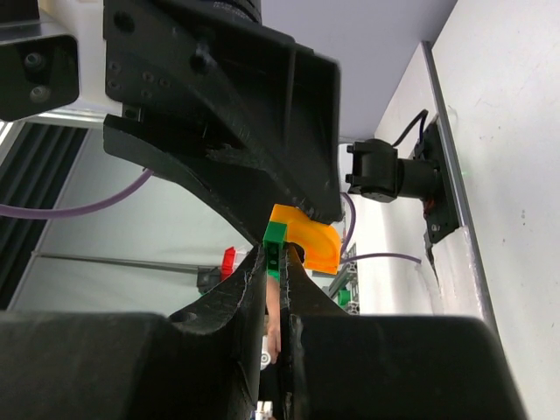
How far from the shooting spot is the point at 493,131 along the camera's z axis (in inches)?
16.97

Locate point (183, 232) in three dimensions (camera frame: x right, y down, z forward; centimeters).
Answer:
(-77.1, 17.9, 255.8)

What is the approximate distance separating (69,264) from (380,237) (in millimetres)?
2318

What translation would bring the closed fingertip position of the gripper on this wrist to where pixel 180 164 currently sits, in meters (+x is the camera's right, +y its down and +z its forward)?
(-0.048, -0.040, 0.022)

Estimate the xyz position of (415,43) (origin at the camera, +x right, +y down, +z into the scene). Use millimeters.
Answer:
(253, -326, 673)

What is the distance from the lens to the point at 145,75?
0.16 metres

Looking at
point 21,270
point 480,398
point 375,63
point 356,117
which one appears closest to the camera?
point 480,398

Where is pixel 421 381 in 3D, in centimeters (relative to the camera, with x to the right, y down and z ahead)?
(1.2, 1.5, 3.0)

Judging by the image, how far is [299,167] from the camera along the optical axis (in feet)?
0.45

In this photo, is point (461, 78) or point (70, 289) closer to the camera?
point (461, 78)

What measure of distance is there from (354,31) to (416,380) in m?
0.73

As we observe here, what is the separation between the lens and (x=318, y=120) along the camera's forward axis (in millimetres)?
156

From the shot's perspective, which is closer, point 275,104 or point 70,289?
point 275,104

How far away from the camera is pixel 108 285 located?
90.86 inches

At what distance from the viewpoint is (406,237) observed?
0.67 meters

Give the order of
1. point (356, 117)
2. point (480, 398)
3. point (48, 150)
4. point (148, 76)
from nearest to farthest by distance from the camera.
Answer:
1. point (480, 398)
2. point (148, 76)
3. point (356, 117)
4. point (48, 150)

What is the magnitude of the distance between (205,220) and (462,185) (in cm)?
231.8

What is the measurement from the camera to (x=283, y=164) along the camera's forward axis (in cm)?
13.3

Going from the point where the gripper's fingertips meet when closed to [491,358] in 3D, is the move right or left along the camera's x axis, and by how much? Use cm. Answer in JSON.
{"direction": "right", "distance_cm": 2.4}

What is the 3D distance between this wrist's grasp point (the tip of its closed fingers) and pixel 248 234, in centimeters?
1.9

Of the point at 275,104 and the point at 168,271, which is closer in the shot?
the point at 275,104

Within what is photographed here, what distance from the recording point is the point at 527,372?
0.34 meters

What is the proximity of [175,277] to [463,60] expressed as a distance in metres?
2.25

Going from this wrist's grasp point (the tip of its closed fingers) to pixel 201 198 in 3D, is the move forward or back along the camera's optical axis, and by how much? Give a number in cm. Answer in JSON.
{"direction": "forward", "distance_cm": 2.7}

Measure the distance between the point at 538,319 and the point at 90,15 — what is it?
0.43 meters

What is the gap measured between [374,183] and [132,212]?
97.29 inches

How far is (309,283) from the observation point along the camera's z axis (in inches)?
3.86
